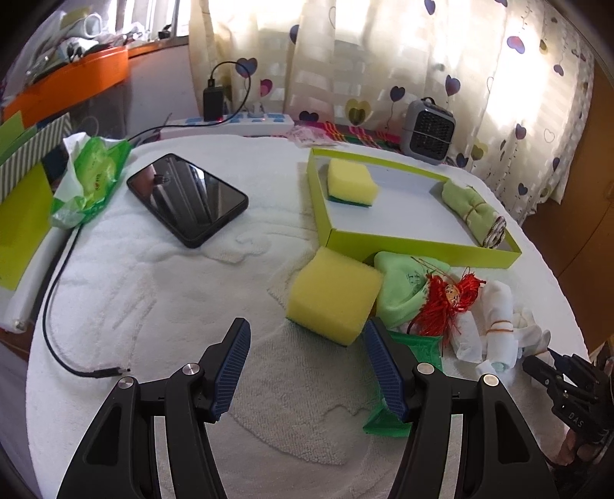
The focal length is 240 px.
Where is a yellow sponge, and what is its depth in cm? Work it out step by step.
Pixel: (333, 293)
Edge pixels: (295, 279), (369, 311)
Size in pixels = sqrt((369 - 295)^2 + (311 - 279)^2) = 81 px
Physical size ≈ 4.9 cm
Depth = focal length * physical size / size in pixels = 240 * 4.9 / 81 = 14.5 cm
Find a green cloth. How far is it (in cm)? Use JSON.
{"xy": [403, 293], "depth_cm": 15.5}
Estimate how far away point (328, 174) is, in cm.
24.3
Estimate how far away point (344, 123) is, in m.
0.496
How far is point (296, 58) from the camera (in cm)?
34.2
